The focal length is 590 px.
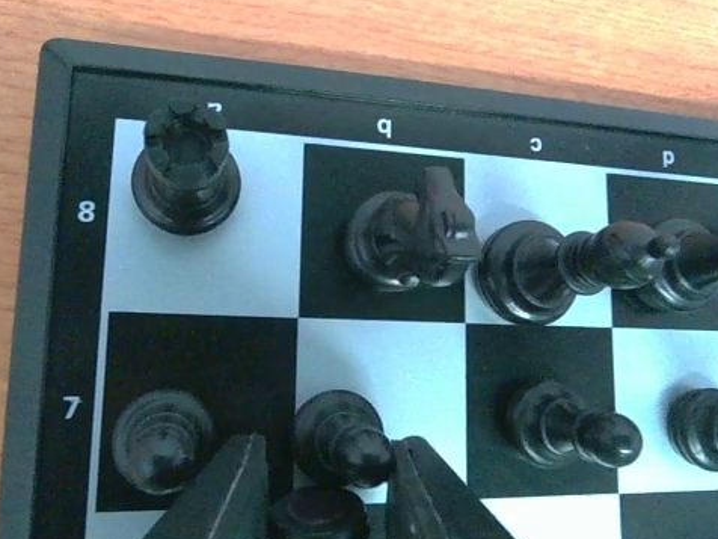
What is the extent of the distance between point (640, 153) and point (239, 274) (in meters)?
0.09

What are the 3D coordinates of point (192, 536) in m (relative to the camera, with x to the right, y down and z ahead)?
(-0.018, 0.029, 0.062)

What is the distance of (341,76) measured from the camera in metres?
0.11

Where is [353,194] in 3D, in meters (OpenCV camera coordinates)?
(-0.001, -0.014, 0.108)

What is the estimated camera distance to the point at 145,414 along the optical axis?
0.286ft

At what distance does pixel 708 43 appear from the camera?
0.16 m

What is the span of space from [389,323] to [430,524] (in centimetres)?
4.4

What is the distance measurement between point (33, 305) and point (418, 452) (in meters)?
0.06

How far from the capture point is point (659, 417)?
12.1cm

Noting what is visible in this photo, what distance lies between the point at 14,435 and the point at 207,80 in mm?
67

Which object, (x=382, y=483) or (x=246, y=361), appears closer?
(x=382, y=483)

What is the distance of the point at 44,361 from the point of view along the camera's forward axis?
0.09m

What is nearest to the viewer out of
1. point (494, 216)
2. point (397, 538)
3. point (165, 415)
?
point (397, 538)

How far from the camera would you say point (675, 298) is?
11.7 centimetres

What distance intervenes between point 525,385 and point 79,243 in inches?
3.29

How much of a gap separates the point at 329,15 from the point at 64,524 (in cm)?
11.1

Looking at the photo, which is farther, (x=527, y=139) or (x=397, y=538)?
(x=527, y=139)

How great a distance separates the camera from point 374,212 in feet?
0.33

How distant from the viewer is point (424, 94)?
0.376 ft

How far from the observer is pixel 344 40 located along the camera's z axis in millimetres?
129

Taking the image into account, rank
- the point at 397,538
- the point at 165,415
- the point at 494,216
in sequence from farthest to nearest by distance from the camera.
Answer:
1. the point at 494,216
2. the point at 165,415
3. the point at 397,538

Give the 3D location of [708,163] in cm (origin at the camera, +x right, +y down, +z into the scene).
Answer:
(7.6, -2.3, 13.2)

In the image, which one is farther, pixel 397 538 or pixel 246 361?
pixel 246 361
